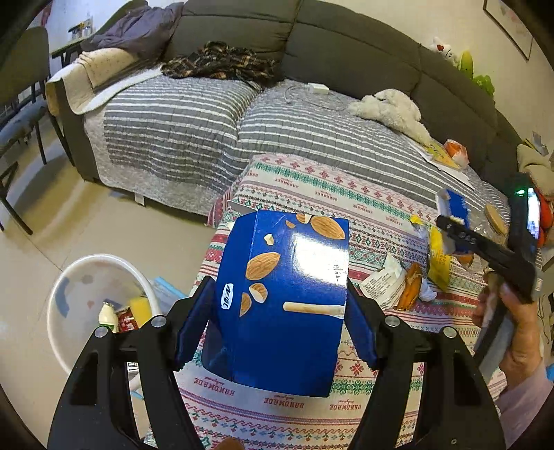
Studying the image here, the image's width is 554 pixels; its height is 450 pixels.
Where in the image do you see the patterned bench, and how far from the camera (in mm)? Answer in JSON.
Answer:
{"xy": [364, 204], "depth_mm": 358}

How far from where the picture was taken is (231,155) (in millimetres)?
418

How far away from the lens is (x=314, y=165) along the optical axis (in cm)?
38.2

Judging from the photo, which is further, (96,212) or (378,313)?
(96,212)

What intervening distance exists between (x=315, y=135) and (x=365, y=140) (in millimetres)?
118

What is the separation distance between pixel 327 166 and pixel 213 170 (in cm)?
25.4

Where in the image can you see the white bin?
(69, 287)

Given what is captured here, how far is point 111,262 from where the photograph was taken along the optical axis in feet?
0.71

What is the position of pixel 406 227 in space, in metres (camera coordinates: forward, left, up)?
(0.352, -0.245, -0.003)

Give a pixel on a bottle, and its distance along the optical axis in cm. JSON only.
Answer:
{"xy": [108, 313], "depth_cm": 24.7}

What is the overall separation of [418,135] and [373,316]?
652 millimetres

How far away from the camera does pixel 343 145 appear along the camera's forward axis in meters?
0.41

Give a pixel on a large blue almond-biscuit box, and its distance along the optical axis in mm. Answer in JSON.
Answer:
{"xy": [282, 305], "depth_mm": 96}

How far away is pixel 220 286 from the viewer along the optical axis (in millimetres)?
110

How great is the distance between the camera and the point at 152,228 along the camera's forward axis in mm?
595

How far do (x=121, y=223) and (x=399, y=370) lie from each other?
771mm

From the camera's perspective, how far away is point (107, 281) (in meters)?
0.24

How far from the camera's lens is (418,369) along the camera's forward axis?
191mm

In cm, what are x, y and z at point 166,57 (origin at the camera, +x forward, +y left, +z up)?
(61.5, 48.2, 73.2)

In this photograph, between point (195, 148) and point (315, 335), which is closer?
point (315, 335)

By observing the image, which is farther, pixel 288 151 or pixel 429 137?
pixel 429 137
